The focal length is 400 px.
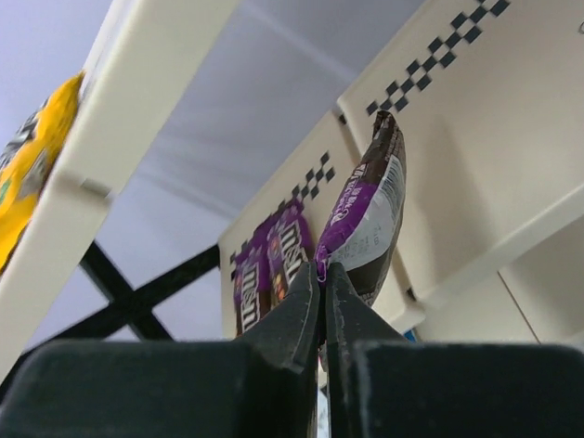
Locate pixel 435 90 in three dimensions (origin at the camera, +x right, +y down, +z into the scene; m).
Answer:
(0.110, -0.099, 0.299)

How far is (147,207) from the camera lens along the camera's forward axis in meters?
0.610

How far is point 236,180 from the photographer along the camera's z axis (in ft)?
1.962

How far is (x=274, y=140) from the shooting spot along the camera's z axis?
0.558 metres

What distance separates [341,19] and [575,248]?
1.142 feet

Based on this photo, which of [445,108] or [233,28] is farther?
[233,28]

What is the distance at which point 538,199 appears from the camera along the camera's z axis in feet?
0.668

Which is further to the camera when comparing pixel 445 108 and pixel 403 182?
pixel 445 108

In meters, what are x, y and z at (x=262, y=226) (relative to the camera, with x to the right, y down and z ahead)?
(-0.029, 0.008, 0.407)

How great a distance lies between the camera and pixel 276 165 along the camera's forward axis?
590 mm

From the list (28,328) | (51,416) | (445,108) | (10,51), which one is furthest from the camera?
(10,51)

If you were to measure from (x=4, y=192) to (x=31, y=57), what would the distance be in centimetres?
29.0

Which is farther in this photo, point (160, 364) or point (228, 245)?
point (228, 245)

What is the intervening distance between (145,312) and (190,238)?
0.889 ft

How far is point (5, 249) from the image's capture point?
0.236m

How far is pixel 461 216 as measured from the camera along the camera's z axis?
0.239m

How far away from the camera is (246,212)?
0.488m

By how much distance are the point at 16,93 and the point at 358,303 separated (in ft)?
1.677

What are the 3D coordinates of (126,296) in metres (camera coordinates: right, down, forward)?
(-0.157, 0.074, 0.397)

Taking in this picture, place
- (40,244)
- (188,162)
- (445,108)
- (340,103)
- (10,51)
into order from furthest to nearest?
(188,162)
(10,51)
(340,103)
(445,108)
(40,244)

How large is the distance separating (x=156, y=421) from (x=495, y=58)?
301mm

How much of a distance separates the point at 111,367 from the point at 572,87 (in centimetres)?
25.9

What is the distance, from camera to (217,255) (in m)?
0.507
